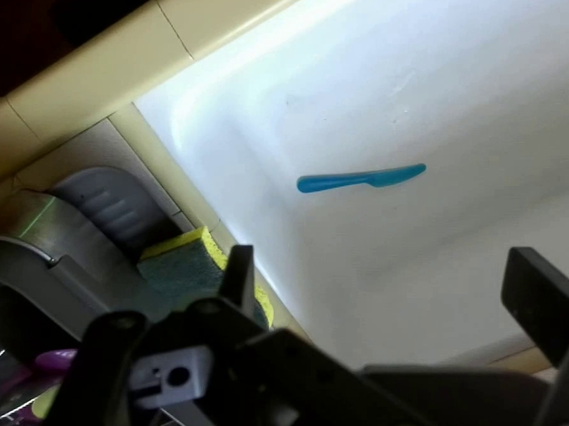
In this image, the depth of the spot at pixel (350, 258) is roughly 69.9 cm.
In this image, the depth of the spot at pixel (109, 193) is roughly 39.5 cm.
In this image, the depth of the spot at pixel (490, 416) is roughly 8.3 cm.
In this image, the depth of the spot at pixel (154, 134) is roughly 43.4 cm.
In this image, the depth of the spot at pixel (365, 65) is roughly 55.9 cm.
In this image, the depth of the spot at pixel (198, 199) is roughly 46.5 cm.
